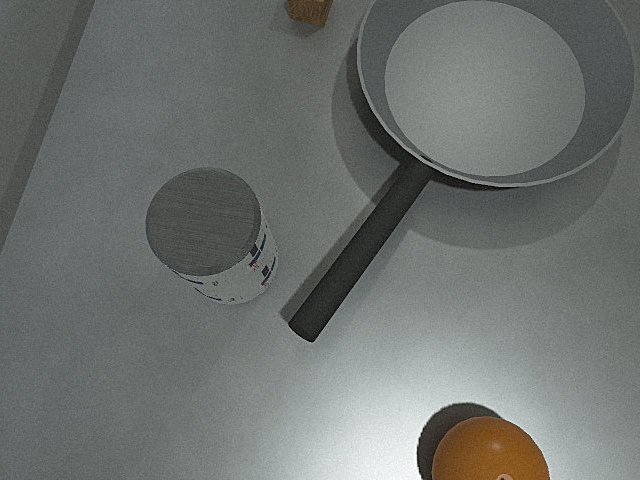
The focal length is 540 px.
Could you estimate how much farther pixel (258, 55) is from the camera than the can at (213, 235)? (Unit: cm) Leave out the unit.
16.6
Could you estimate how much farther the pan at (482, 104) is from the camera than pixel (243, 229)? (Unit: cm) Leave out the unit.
13.9
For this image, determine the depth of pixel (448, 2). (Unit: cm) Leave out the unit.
51.8
